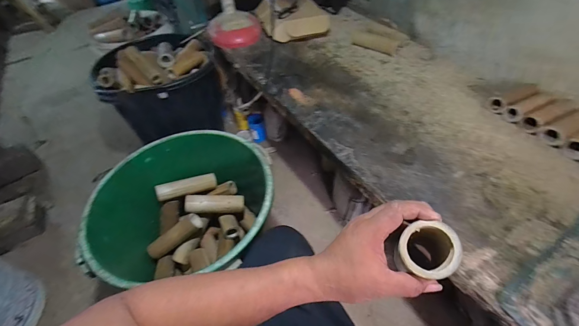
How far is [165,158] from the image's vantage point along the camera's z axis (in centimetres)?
82.8

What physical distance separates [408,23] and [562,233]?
928 millimetres

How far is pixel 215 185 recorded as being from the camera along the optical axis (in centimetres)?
93.8

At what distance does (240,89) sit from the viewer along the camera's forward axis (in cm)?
154.7

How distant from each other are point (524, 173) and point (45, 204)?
1.913 m

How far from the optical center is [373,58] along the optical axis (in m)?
1.049

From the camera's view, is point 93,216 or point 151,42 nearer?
point 93,216

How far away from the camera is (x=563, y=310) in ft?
1.438

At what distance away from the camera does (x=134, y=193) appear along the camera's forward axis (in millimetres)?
757

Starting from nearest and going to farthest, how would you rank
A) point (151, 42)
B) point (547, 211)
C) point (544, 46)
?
point (547, 211), point (544, 46), point (151, 42)

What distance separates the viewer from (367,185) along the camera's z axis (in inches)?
26.35

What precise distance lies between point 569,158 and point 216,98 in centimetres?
121.0

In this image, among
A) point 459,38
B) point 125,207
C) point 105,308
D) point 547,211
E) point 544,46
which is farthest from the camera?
point 459,38

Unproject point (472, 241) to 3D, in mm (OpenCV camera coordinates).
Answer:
(372, 160, 563)

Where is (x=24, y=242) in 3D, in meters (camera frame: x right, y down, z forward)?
(-1.172, 0.353, 1.223)

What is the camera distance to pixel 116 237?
0.721 metres

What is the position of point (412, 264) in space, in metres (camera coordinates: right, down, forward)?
(0.123, 0.101, 0.276)

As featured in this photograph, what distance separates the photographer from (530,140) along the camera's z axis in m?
0.758

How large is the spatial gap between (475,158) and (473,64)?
1.582 ft

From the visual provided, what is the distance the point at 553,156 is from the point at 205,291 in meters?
0.898

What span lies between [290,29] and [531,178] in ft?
3.063

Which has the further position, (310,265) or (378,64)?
(378,64)

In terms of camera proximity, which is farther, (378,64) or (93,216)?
(378,64)
